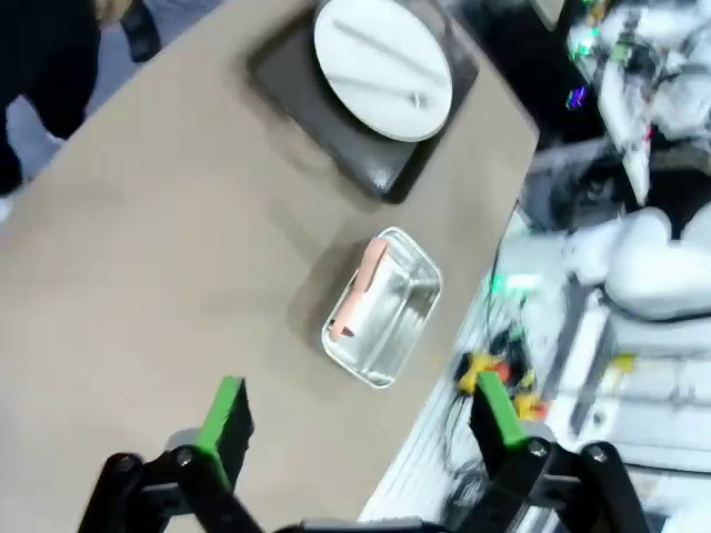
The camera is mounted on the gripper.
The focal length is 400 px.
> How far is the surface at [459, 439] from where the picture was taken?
Approximately 83.6 centimeters
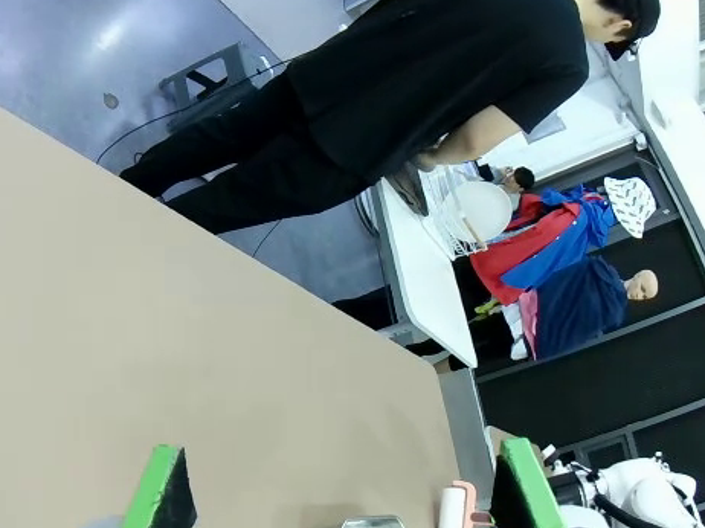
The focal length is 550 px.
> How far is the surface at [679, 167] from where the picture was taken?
Approximately 387.0 centimeters
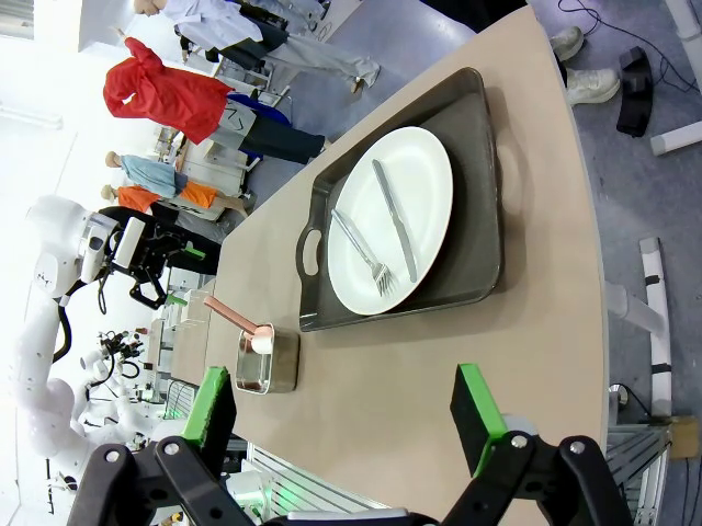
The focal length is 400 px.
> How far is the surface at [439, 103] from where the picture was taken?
Approximately 48.6 centimeters
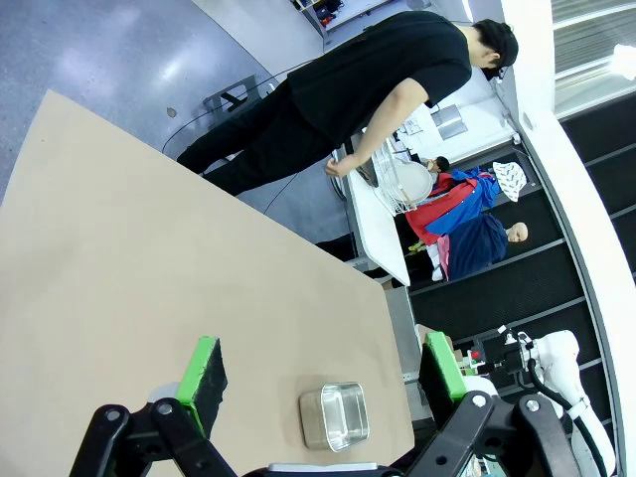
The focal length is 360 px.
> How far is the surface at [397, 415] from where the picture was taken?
Approximately 99.1 centimeters
